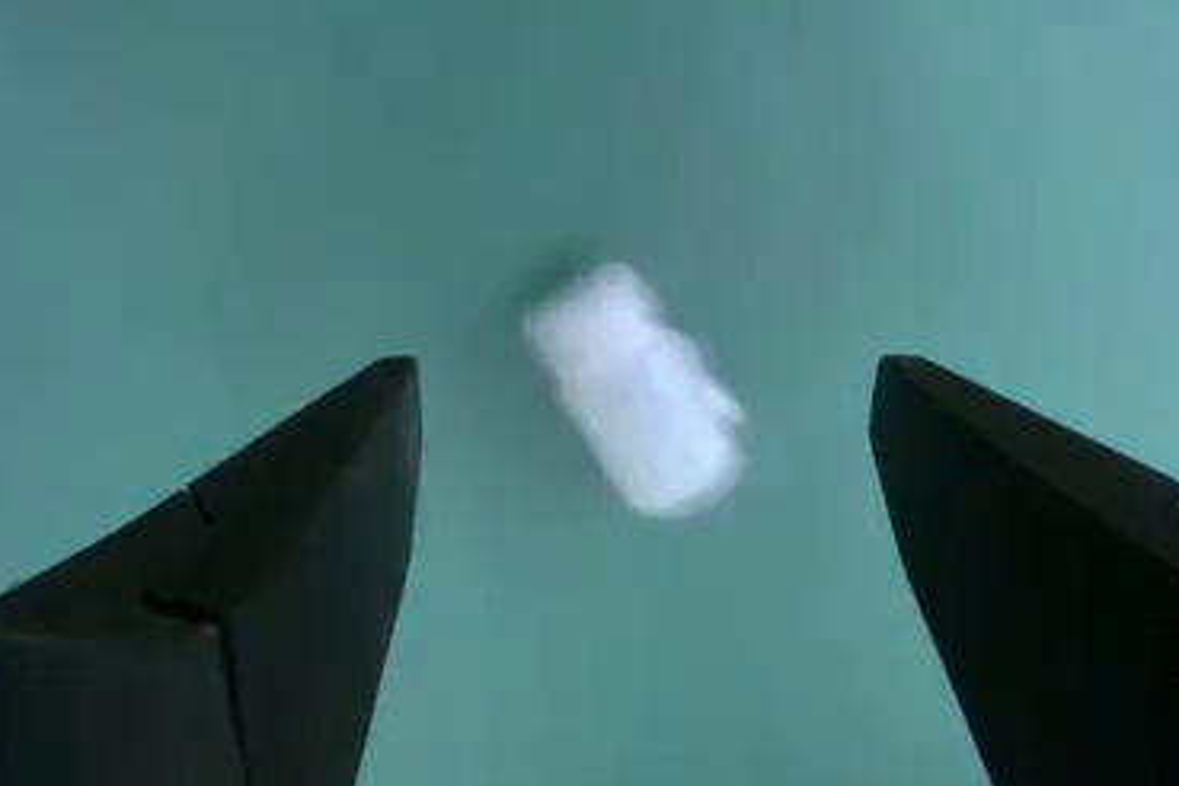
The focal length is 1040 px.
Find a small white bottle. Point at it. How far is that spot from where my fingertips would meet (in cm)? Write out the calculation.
Where the fingertips would meet: at (675, 415), depth ≈ 10.9 cm
Small white bottle: at (634, 388), depth ≈ 29.5 cm
Forward = object depth − fingertip depth = 29.5 − 10.9 = 18.6 cm
Right of the fingertips ≈ 0.6 cm
Down from the fingertips ≈ 2.4 cm
Distance = √(forward² + right² + down²) = √(18.6² + 0.6² + 2.4²) = 18.8 cm
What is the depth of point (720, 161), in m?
0.295
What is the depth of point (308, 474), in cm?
7.7
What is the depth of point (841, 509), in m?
0.315
